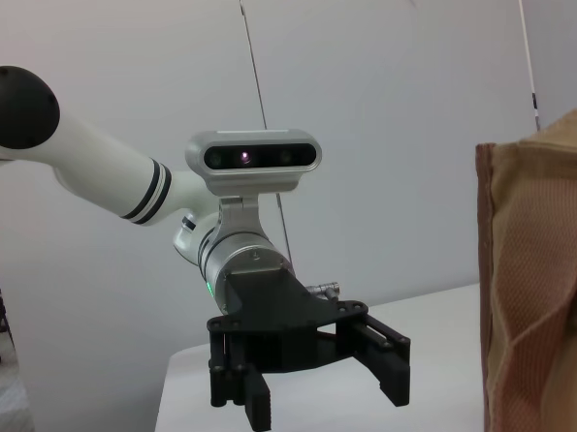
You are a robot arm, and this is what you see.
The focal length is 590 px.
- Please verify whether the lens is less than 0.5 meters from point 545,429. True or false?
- True.
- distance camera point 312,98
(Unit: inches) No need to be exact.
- 33 inches.
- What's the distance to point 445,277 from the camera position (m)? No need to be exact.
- 0.89 meters.
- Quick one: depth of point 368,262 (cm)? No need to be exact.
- 87 centimeters.
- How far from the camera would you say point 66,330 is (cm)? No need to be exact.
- 82 centimeters.
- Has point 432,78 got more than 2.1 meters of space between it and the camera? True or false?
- False.
